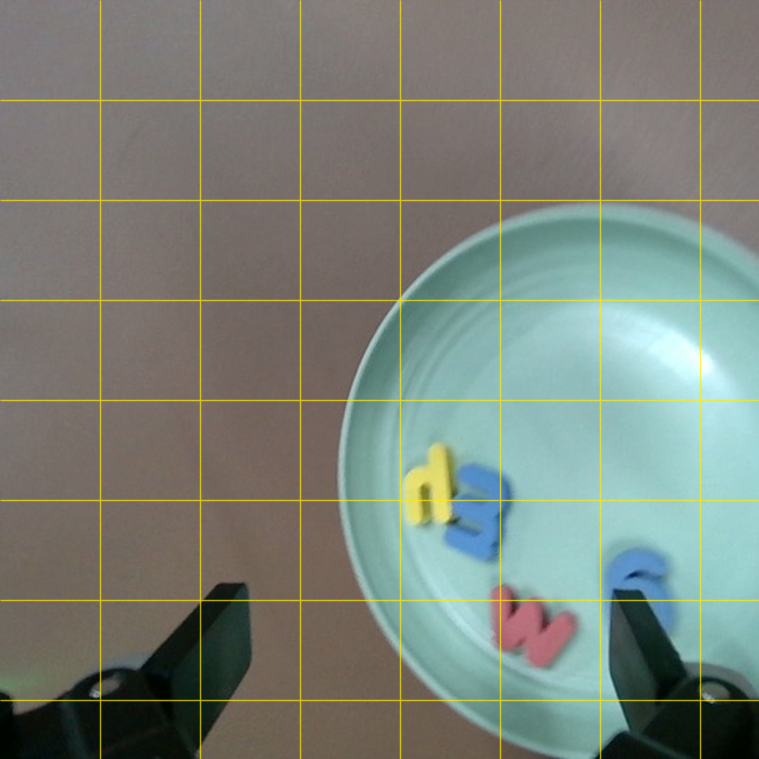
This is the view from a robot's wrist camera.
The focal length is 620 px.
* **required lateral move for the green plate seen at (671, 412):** Right
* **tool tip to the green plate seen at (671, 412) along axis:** 70 mm
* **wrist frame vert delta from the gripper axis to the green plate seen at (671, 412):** 47 mm up
